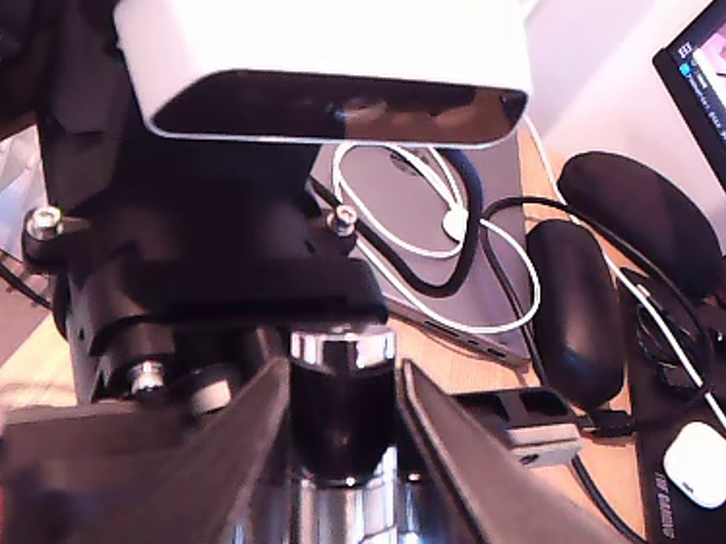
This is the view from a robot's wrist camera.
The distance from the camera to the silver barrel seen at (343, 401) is 11.8 cm.
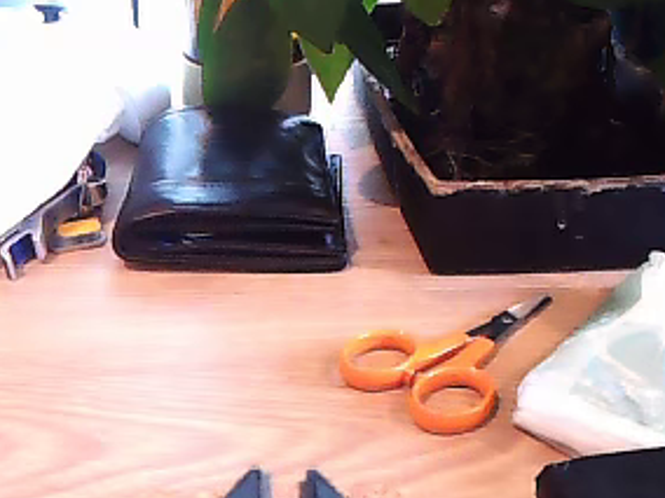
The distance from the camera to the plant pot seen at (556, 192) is 41.2 cm.
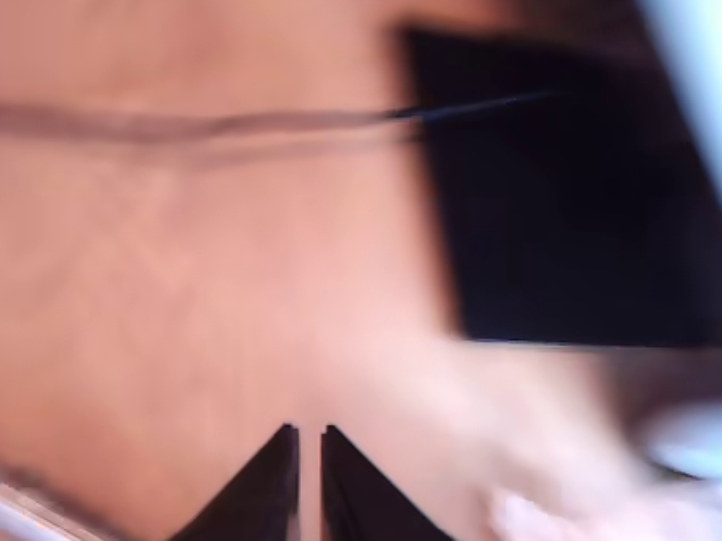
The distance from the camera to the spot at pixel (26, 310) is 27.9 cm.
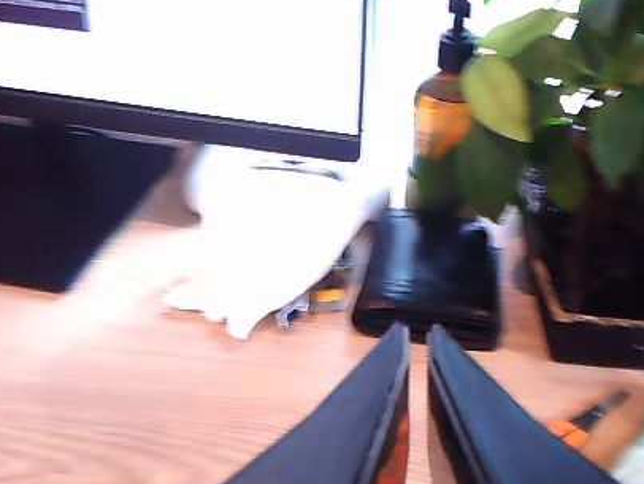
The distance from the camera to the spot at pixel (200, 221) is 56.4 cm.
